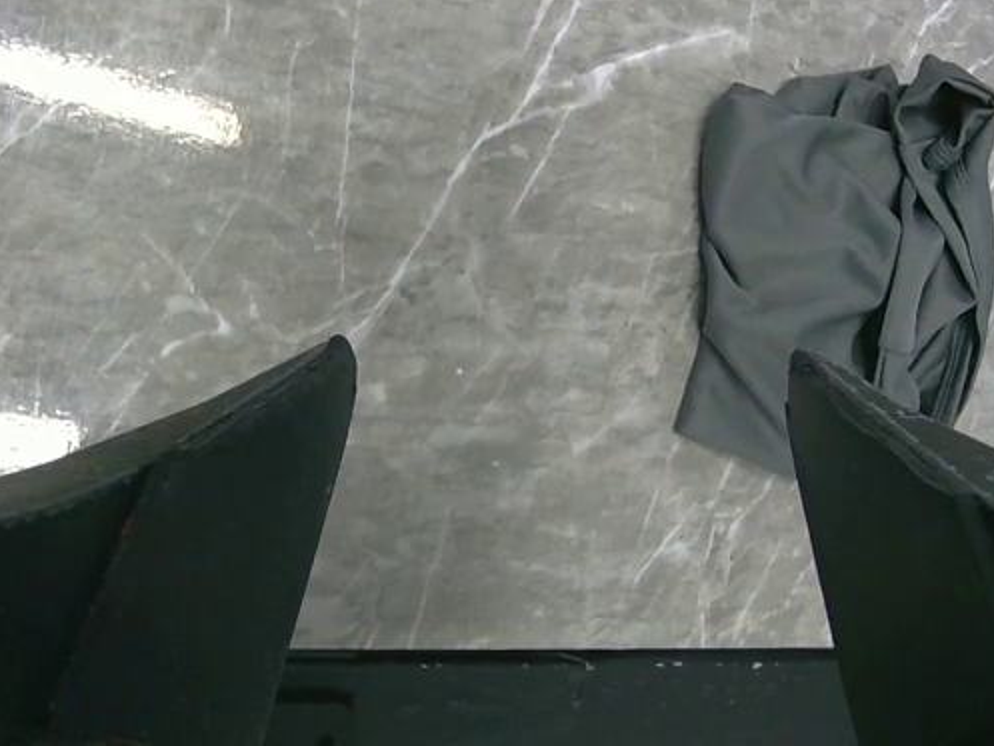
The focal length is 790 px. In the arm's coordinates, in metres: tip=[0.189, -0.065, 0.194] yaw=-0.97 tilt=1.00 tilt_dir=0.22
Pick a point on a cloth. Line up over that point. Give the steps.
Cloth: pixel (845, 185)
Going straight down, the gripper lands at: (349, 319)
Offset right in the picture ≈ 0.228 m
Offset up in the picture ≈ 0.067 m
Picture right, in the arm's axes = (cos(yaw), sin(yaw)) = (cos(-0.97), sin(-0.97)) = (0.565, -0.825)
Picture up, in the arm's axes = (-sin(yaw), cos(yaw)) = (0.825, 0.565)
Move = offset right × picture right + offset up × picture up = 0.228 × (0.565, -0.825) + 0.067 × (0.825, 0.565) = (0.184, -0.150) m
New position = tip + move = (0.189, -0.065) + (0.184, -0.150) = (0.373, -0.215) m
Distance to move = √(0.184² + (-0.150)²) = 0.237 m
Lined up already (within 0.02 m)? 0.237 ≥ 0.02, so no
